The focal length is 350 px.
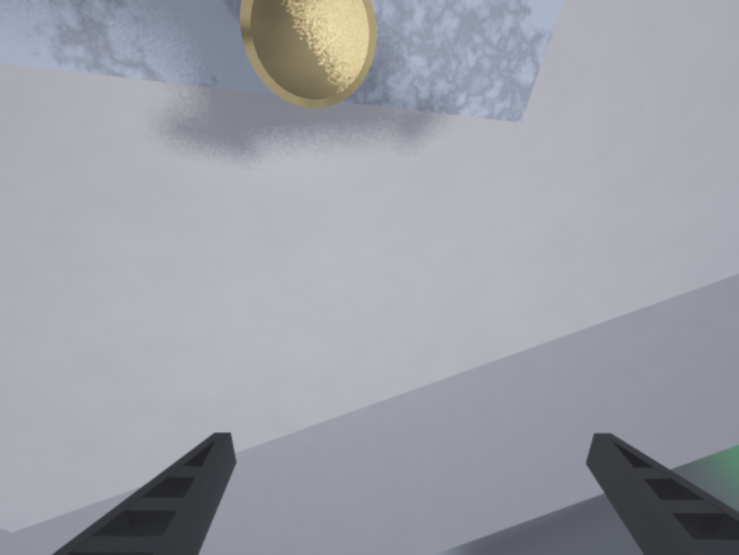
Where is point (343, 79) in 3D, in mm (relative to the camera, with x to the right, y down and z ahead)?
(-11, -82, 147)

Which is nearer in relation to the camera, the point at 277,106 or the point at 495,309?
the point at 277,106

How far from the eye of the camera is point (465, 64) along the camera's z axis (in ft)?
0.911

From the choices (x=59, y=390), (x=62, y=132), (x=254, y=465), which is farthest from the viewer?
(x=254, y=465)

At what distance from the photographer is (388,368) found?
1.565 ft

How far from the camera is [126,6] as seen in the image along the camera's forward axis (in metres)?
0.218

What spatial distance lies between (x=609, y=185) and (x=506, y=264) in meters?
0.132

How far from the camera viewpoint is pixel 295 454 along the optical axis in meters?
1.896

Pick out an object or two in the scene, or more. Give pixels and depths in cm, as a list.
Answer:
- can (310, 46): 13.8 cm

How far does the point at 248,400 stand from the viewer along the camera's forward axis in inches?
17.91

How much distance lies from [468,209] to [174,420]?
43.5 cm

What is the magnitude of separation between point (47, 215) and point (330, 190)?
223 millimetres

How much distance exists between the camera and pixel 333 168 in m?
0.304

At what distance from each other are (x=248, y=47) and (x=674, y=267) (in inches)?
22.96

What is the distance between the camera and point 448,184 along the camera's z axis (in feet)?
1.102

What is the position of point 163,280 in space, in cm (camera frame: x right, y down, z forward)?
(-19.3, 0.3, 33.1)

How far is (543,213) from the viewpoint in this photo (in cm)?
38.0

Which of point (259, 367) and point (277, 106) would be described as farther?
point (259, 367)
